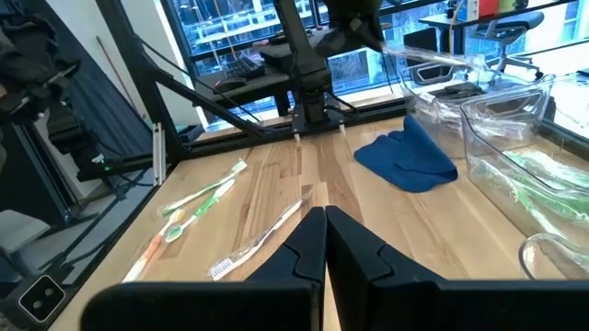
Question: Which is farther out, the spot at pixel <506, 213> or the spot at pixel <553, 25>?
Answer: the spot at pixel <553, 25>

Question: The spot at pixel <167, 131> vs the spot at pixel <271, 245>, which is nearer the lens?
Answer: the spot at pixel <271, 245>

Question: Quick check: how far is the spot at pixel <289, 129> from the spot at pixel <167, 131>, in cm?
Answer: 28.8 cm

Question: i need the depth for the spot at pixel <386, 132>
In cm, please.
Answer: 62.9 cm

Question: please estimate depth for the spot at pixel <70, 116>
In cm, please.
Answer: 67.8 cm

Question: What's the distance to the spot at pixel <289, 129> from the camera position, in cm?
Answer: 71.9 cm

